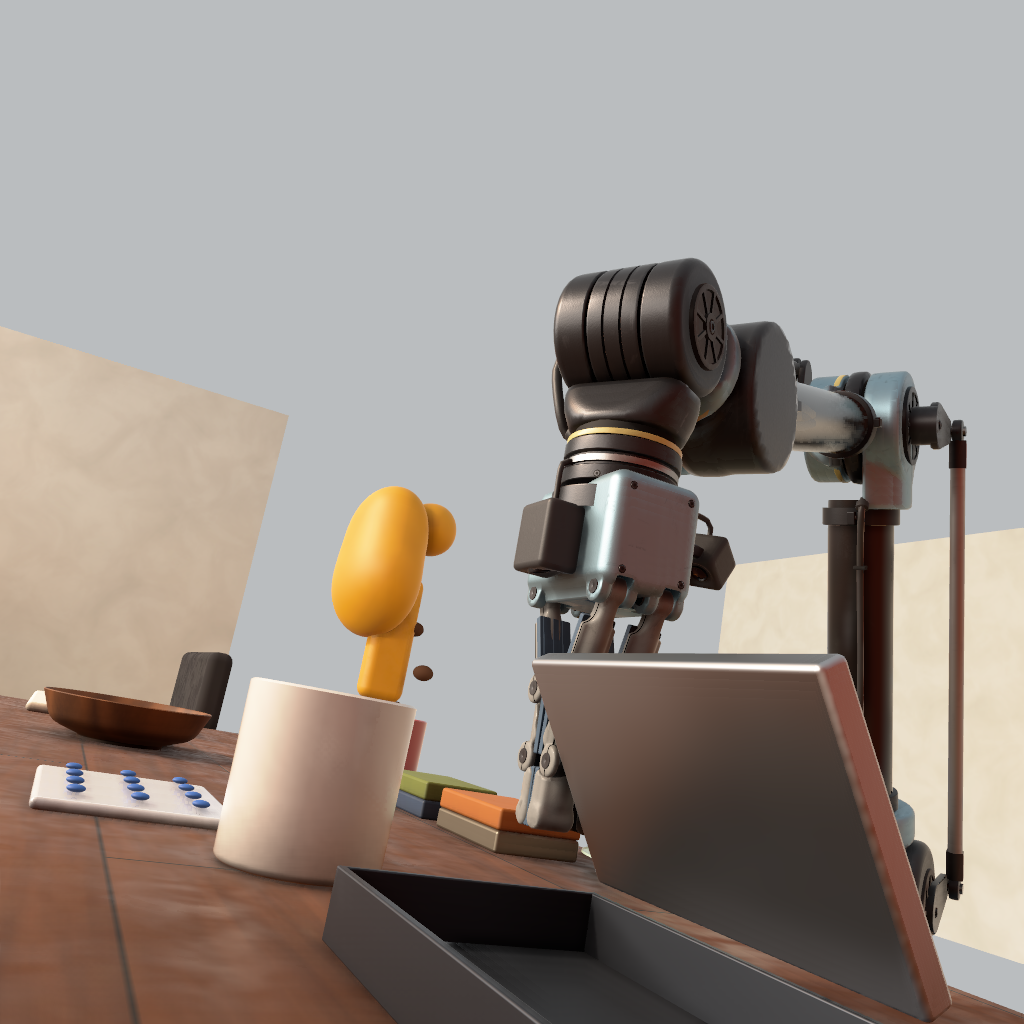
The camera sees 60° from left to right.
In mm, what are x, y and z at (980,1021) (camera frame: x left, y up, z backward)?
(-233, -253, -445)

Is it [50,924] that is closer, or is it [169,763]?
[50,924]

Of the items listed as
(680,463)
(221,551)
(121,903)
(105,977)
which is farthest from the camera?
(221,551)

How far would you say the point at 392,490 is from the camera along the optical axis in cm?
357.3

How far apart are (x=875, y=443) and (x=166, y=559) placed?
5.634m

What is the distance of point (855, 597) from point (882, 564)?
0.044m

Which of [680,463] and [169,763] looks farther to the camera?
[169,763]

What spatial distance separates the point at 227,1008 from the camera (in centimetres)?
27.5

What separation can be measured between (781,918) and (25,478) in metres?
6.120

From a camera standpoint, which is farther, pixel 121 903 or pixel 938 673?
pixel 938 673

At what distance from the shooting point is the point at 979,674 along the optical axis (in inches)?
280.89

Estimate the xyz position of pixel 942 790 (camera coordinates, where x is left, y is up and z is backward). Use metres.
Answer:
(-3.446, -2.229, -7.155)

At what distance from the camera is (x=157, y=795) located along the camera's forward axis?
0.649m

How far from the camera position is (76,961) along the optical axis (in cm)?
29.2

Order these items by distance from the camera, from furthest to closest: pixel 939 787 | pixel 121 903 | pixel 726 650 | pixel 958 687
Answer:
pixel 726 650 > pixel 939 787 > pixel 958 687 > pixel 121 903

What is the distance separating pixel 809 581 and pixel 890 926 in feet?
30.516

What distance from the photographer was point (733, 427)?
0.531m

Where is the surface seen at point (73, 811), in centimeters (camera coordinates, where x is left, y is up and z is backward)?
(27.3, -18.6, -55.6)

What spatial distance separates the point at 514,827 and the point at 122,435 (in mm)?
5760

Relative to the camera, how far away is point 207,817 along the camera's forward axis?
592mm

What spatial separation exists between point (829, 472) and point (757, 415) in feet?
1.489

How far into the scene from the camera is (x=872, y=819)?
261mm

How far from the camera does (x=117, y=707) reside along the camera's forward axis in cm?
102.8
